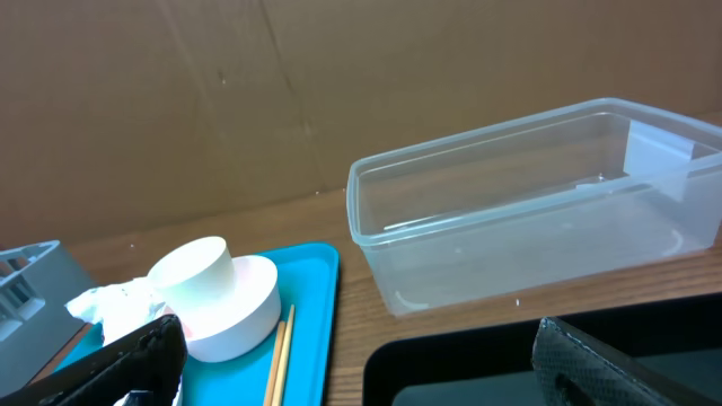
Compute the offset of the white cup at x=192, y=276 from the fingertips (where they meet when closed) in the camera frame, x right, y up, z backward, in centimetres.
(-14.7, -3.2, -22.9)
